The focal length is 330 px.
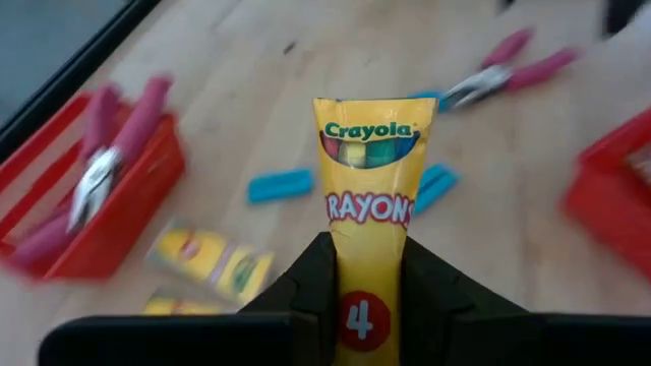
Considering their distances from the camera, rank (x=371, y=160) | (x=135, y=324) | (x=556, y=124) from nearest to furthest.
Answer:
(x=135, y=324)
(x=371, y=160)
(x=556, y=124)

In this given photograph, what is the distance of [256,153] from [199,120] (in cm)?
8.2

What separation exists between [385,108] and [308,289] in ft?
0.155

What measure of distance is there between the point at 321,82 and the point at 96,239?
0.247m

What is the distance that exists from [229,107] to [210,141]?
0.047 metres

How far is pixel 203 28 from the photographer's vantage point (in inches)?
16.92

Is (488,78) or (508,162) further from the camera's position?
(488,78)

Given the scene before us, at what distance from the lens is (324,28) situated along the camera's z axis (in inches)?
15.80

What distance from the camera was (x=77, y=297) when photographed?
25.2 cm

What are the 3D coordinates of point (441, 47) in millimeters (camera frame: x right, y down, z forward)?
(125, -154, 360)

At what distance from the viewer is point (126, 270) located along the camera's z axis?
0.851 feet

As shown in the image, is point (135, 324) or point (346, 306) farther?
point (346, 306)

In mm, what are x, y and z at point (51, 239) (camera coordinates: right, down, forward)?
(-194, 37, 228)

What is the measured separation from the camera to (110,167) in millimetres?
240

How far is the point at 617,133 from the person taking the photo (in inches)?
8.44

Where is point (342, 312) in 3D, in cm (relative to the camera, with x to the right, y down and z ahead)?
(0.3, 3.1, 8.2)

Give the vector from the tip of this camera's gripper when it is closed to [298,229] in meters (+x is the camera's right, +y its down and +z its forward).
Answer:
(-0.034, 0.015, 0.153)

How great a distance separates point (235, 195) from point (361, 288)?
0.224m

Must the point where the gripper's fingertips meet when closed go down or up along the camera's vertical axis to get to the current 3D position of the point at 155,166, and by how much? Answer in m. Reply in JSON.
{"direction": "up", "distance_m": 0.036}

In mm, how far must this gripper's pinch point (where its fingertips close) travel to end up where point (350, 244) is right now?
29

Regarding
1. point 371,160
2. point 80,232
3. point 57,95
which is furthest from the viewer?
point 57,95

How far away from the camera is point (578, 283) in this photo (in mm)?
219

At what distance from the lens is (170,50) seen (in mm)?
412

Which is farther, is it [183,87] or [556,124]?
[183,87]

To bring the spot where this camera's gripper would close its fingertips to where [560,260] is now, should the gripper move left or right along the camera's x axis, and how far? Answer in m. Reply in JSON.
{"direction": "right", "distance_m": 0.152}

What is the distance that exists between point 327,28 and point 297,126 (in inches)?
6.26

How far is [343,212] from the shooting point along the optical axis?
0.083m
